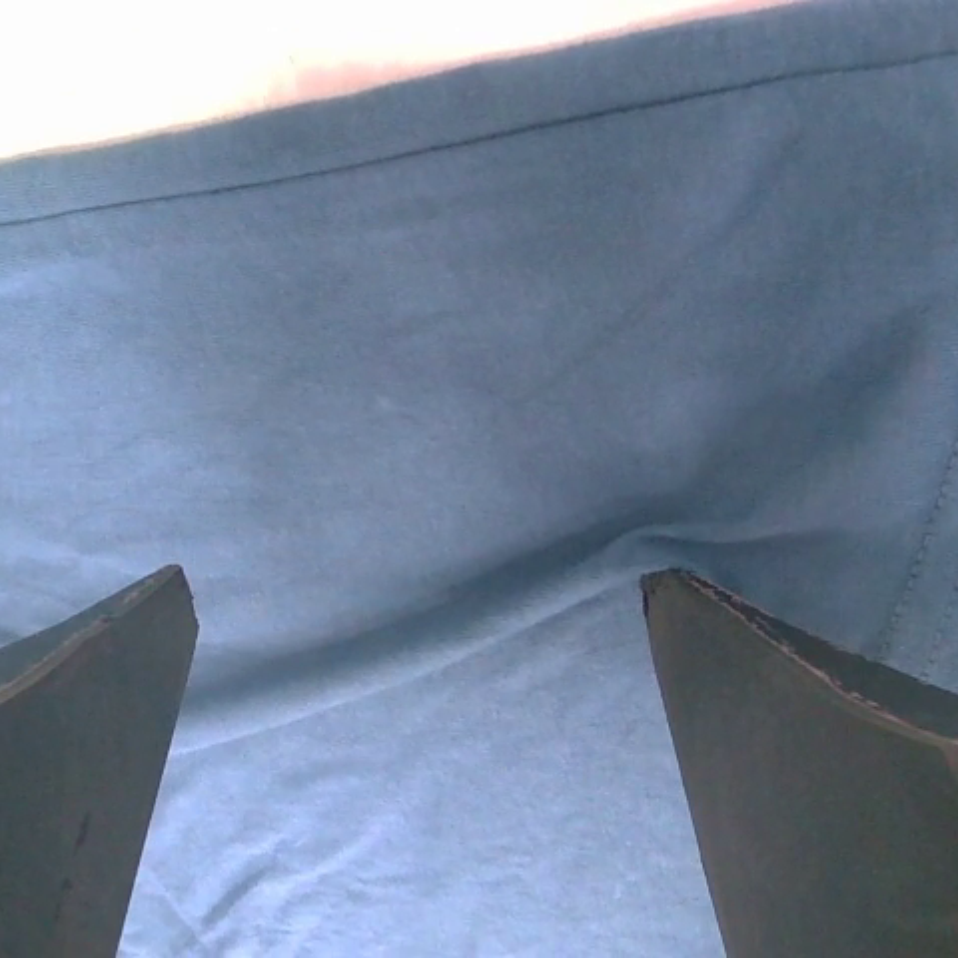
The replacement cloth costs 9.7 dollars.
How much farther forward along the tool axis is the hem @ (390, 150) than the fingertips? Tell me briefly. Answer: 1.8 inches along the approach axis.
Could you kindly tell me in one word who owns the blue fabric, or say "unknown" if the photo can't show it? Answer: Unknown
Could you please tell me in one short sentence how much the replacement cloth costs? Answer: The replacement cloth costs 9.7 dollars.
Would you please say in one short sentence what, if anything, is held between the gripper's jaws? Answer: Nothing appears to be gripped between the jaws, though there is blue fabric in view behind them.
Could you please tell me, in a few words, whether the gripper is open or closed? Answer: The gripper is open.
